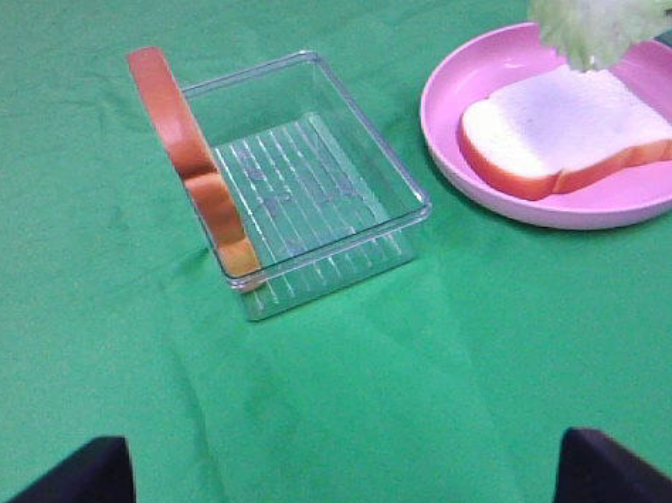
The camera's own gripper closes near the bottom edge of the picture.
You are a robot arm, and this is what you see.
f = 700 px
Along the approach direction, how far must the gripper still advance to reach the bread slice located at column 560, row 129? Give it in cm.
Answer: 39.7 centimeters forward.
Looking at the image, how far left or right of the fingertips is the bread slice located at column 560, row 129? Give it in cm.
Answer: From here, 15.8 centimeters right.
